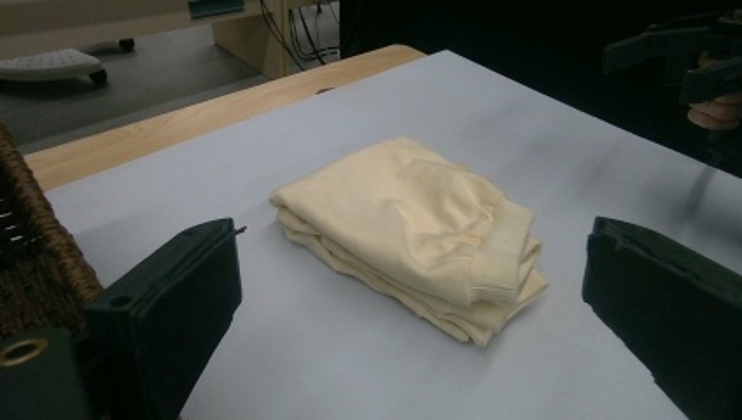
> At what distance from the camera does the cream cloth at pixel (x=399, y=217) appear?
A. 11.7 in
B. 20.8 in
A
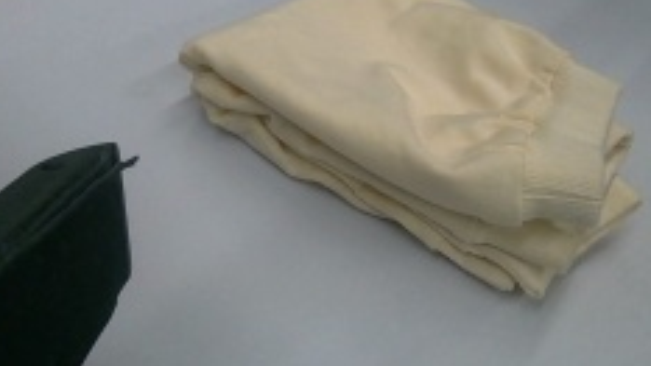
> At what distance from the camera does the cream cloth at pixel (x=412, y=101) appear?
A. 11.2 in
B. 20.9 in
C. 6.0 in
A
